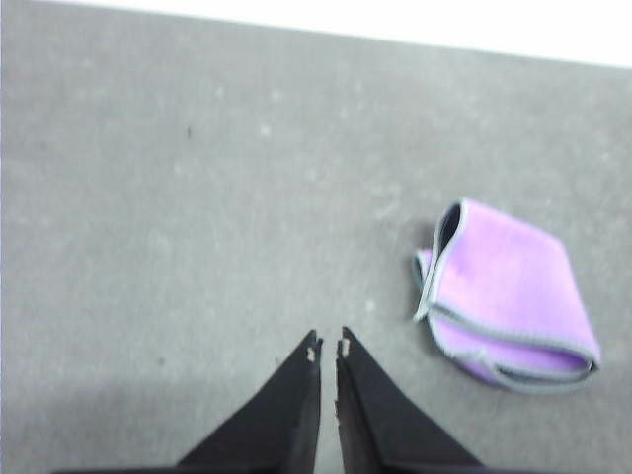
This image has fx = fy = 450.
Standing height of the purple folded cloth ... 5.0 centimeters
